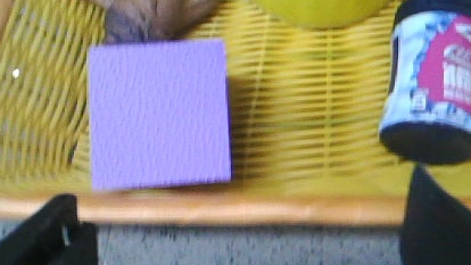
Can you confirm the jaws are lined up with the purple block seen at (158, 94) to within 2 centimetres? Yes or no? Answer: No
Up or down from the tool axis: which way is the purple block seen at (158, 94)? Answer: Down
